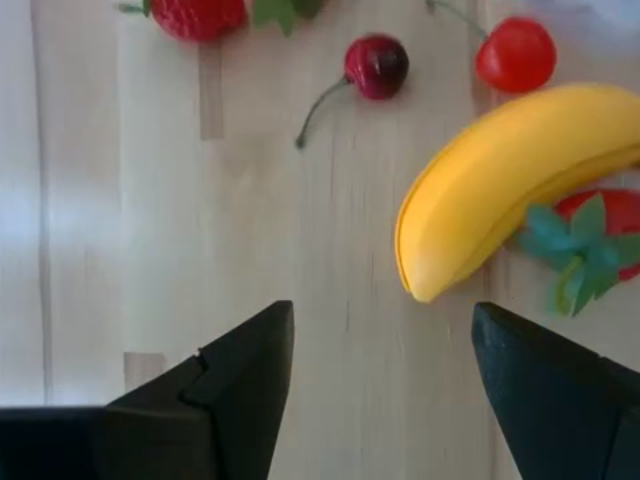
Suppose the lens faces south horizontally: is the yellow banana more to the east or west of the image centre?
West
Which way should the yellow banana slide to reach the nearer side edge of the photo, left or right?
Right
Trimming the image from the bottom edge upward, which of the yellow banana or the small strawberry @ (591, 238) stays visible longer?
The yellow banana
